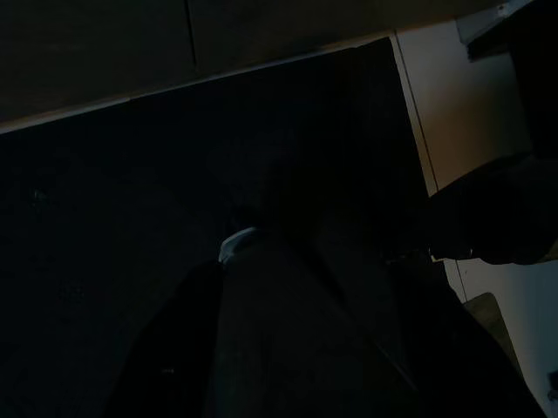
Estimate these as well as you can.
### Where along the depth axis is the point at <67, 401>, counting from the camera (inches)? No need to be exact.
23 inches

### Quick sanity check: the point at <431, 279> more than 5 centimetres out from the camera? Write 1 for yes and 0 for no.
1

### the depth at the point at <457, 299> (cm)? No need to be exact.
9 centimetres

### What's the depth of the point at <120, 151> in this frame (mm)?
591 millimetres

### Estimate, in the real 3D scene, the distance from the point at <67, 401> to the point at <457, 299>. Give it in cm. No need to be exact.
70 centimetres

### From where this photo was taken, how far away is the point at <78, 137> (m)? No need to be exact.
0.58 metres

